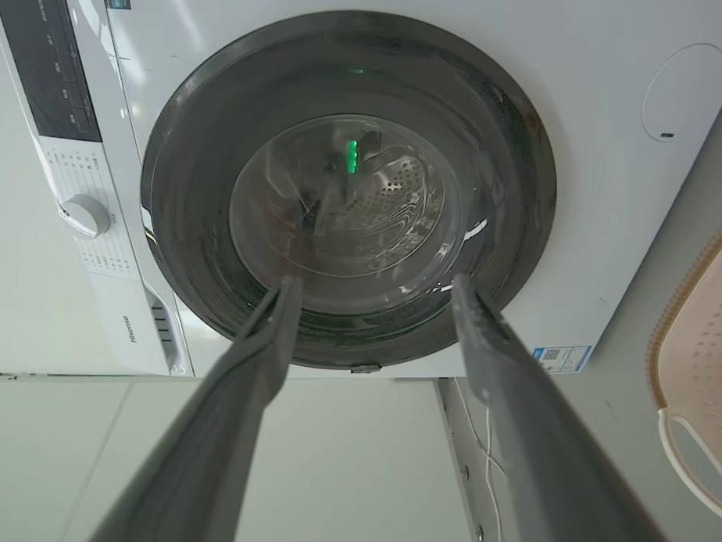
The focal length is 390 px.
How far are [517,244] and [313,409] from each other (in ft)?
3.870

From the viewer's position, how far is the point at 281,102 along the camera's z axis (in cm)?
38.4

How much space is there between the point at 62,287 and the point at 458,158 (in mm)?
636

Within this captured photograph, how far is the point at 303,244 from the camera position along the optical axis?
556mm

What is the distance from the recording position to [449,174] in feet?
1.551

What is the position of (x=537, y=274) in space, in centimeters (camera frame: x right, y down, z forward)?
(27.0, 0.6, 58.1)

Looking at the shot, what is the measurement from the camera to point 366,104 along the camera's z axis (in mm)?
398

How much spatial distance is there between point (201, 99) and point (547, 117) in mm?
381

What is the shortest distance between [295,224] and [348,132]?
150 millimetres

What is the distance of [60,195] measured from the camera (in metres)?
0.482

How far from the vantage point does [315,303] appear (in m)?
0.587

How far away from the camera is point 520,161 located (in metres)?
0.430

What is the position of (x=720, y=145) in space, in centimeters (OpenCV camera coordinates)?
(48.6, -16.9, 48.7)

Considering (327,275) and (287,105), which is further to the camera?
(327,275)

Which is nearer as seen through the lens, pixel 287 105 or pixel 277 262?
pixel 287 105

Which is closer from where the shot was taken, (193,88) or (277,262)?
(193,88)

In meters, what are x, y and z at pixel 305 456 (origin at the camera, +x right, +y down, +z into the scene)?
(-0.192, 0.630, 1.315)

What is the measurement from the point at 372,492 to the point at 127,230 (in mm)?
1113

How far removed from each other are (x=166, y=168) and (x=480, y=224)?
0.376 metres

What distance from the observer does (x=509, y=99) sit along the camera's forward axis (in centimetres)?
38.0

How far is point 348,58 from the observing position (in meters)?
0.353
